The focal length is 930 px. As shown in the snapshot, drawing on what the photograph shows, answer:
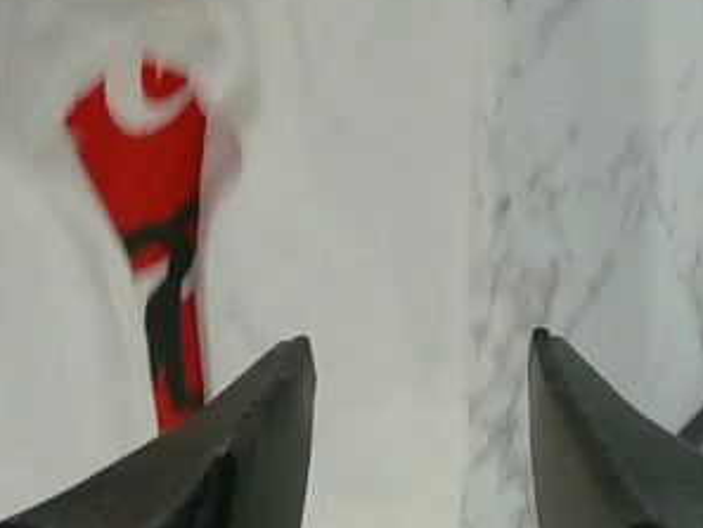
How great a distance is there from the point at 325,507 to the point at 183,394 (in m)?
0.094

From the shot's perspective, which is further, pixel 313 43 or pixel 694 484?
pixel 313 43

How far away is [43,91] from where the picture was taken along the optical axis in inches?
8.96

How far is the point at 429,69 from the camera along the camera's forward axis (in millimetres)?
312

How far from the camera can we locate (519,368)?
16.25 inches

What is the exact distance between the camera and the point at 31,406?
0.836 ft

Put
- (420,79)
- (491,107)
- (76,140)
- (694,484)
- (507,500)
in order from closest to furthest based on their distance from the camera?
(694,484) < (76,140) < (420,79) < (491,107) < (507,500)

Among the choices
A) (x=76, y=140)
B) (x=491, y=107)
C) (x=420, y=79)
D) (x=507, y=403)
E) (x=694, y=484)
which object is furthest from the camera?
(x=507, y=403)

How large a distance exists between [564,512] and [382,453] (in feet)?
0.888

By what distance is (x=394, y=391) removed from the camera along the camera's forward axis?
1.173 ft

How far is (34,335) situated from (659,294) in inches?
13.36

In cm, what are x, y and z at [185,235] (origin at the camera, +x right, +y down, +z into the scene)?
(-4.6, -0.8, 26.7)

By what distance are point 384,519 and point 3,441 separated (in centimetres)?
17.6

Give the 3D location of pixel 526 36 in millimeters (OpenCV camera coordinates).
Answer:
(66, -85, 341)

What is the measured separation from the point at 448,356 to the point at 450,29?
0.434ft

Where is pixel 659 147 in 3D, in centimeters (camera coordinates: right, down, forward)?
(14.7, -5.6, 43.2)

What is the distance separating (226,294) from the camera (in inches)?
11.29

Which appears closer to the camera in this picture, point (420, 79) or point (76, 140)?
point (76, 140)

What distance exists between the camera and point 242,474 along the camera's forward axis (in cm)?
9.1

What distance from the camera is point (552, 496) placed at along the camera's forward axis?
0.110 meters

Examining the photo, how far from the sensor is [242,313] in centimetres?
29.4

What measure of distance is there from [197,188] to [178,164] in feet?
0.033
